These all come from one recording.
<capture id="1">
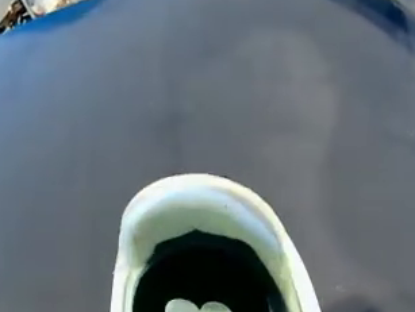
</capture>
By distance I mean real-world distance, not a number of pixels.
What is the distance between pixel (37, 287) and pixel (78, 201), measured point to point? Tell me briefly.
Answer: Estimated: 0.079 m.
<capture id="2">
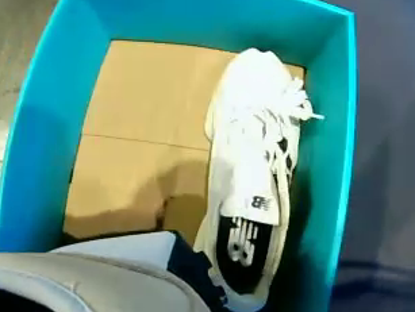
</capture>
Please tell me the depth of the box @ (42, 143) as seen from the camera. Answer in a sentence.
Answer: I'd say 0.267 m.
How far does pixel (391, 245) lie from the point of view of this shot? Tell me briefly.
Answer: Somewhere near 0.343 m.
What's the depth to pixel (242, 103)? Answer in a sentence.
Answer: Pixel (242, 103) sits about 0.279 m away.
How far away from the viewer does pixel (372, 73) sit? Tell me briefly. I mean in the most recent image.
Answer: Roughly 0.390 m.
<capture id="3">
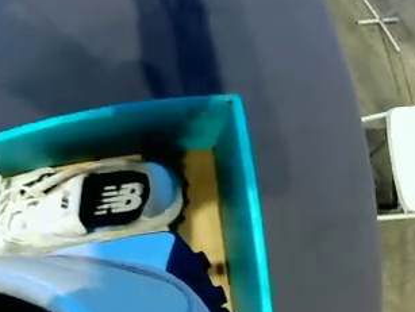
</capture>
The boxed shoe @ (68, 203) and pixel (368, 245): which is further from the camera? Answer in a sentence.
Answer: Pixel (368, 245) is the farther one.
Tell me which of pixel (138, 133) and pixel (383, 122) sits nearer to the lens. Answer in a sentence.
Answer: Pixel (138, 133) is nearer the lens.
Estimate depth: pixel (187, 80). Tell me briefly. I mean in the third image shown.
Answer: Depth: 0.386 m.
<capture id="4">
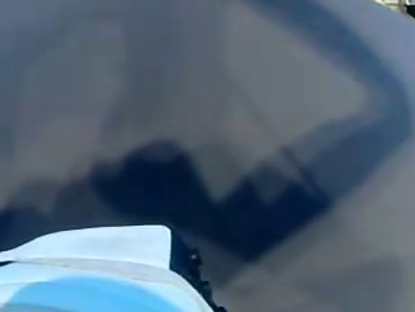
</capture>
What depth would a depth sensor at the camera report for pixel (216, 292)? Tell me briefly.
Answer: About 0.312 m.
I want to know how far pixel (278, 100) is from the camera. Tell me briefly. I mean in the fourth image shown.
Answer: Maybe 0.365 m.
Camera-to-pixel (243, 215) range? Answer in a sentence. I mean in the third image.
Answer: Pixel (243, 215) sits about 0.237 m away.
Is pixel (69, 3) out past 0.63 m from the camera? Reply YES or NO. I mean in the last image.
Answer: NO
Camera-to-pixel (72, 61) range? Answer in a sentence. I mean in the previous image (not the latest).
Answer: The depth is 0.378 m.
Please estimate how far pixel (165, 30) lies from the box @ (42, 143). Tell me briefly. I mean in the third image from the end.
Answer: About 0.206 m.
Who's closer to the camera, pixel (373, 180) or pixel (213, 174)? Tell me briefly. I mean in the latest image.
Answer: Going with pixel (213, 174).
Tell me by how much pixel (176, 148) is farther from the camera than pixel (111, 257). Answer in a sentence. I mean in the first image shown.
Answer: Pixel (176, 148) sits 0.038 m further back.
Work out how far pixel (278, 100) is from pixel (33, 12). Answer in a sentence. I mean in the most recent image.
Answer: I get 0.369 m.
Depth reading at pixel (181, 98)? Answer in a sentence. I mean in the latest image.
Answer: It's about 0.338 m away.
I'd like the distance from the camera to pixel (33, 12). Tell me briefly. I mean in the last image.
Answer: Estimated at 0.314 m.
